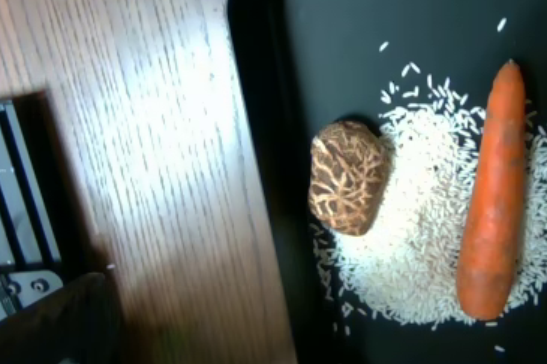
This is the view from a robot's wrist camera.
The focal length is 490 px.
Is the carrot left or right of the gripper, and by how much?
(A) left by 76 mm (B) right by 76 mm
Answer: B
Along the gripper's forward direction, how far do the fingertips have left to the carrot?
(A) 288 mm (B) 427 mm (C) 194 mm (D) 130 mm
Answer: D
